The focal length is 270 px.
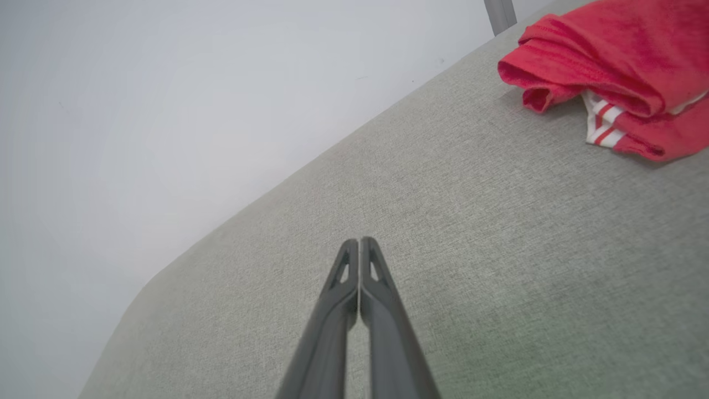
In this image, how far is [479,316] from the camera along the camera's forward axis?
0.488ft

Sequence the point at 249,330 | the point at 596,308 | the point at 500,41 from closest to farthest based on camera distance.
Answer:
1. the point at 596,308
2. the point at 249,330
3. the point at 500,41

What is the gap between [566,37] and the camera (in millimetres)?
173

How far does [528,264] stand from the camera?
0.15m

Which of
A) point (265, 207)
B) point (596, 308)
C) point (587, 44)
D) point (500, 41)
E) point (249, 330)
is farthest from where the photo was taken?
point (265, 207)

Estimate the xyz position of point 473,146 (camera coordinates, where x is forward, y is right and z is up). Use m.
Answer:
(0.225, 0.098, 0.042)

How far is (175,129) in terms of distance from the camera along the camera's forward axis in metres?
0.47

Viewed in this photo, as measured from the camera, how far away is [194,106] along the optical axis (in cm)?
46.2

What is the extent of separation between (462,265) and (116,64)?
1.831 feet

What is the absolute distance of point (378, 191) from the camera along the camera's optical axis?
10.33 inches

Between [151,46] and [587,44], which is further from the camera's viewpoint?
[151,46]

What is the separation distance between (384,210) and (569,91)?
6.05 inches

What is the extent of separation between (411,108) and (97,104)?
0.51m

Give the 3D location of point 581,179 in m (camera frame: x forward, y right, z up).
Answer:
(0.158, 0.134, 0.011)

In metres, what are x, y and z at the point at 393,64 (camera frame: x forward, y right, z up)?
(0.486, 0.070, 0.238)

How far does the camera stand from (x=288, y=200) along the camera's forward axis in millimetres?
381

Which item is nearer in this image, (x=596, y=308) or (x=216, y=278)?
(x=596, y=308)

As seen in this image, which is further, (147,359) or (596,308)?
(147,359)

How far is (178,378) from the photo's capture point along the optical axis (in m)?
0.28

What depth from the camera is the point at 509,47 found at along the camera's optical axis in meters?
0.30

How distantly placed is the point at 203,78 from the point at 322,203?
1.053ft

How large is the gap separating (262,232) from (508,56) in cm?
32.6

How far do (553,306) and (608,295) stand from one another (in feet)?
0.08
